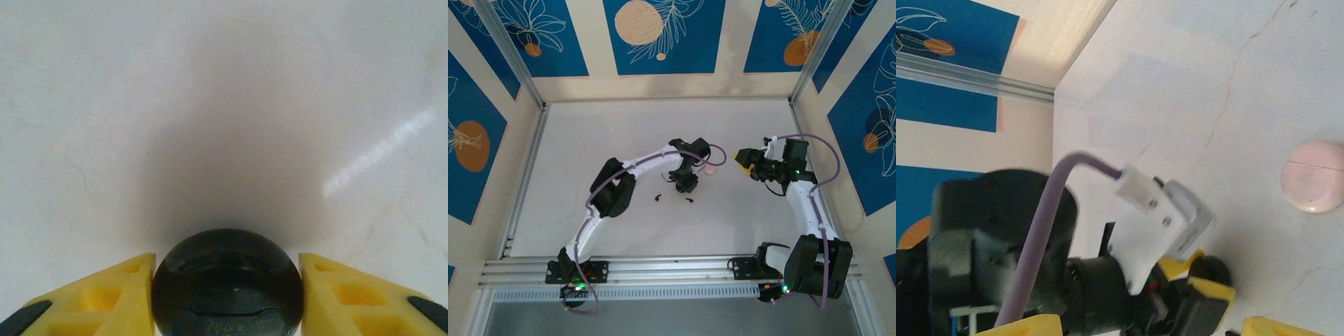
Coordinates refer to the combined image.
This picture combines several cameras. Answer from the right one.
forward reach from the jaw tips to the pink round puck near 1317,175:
143 mm
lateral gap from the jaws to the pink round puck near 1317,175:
110 mm to the right
